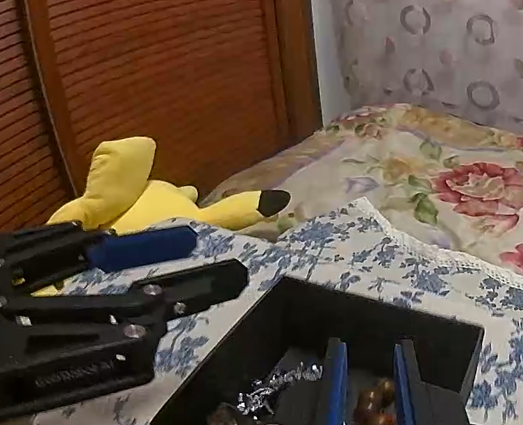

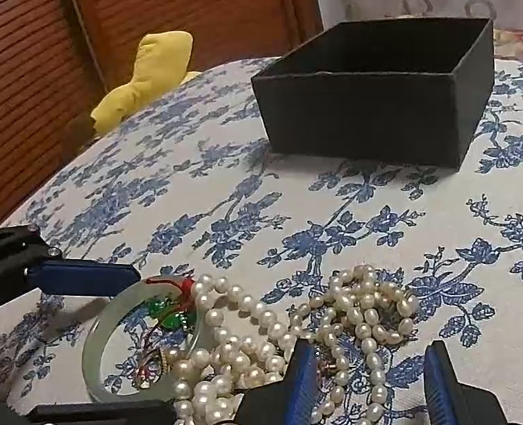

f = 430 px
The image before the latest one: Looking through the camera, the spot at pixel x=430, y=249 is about 73.5 cm away.
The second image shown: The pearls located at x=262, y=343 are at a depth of 15.3 cm.
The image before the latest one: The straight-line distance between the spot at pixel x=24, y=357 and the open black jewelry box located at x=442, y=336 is 19.7 cm.
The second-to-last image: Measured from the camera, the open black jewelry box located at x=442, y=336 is 20.7 cm away.
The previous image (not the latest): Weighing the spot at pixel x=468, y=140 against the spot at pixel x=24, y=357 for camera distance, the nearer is the spot at pixel x=24, y=357.
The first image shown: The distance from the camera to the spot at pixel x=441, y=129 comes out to 122.3 cm.
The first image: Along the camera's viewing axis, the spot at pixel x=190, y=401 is 21.0 cm out.
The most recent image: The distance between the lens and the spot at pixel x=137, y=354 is 18.6 cm.
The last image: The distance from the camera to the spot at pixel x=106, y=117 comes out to 67.2 cm.
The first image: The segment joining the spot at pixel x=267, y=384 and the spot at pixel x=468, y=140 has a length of 114.2 cm.
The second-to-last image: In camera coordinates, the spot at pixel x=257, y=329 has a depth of 25.0 cm.
